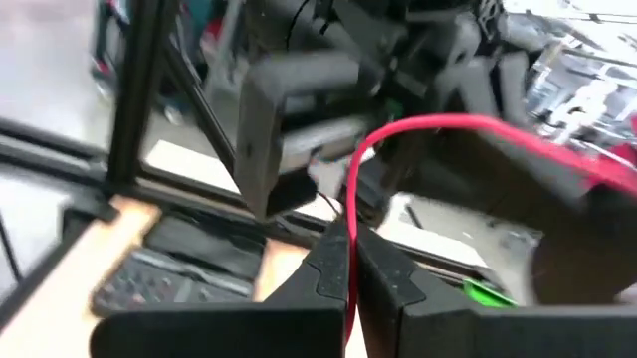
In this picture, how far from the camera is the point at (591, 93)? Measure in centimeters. 270.0 centimeters
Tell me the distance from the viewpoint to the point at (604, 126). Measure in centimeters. 266.9 centimeters
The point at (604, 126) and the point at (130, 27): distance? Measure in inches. 137.2 inches
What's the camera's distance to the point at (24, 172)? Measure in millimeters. 427 millimeters
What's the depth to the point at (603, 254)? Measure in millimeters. 119 millimeters
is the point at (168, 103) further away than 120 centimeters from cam yes
